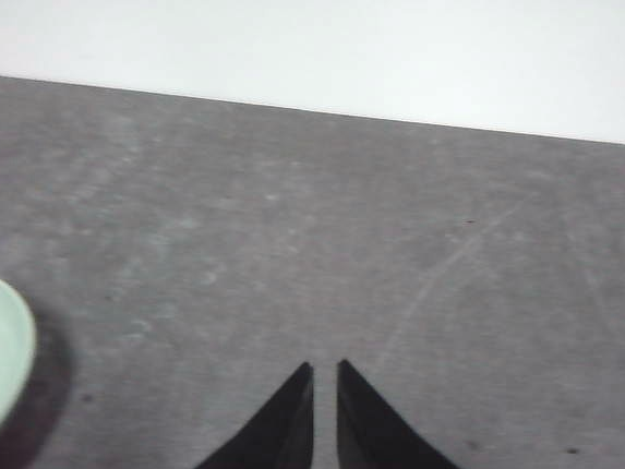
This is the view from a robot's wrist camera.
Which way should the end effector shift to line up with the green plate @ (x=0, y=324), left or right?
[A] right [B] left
[B] left
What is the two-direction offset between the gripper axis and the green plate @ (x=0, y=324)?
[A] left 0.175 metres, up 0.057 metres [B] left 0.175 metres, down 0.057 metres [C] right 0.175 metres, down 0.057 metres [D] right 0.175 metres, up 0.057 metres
[B] left 0.175 metres, down 0.057 metres
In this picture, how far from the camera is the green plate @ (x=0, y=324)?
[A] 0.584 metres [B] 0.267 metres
[B] 0.267 metres
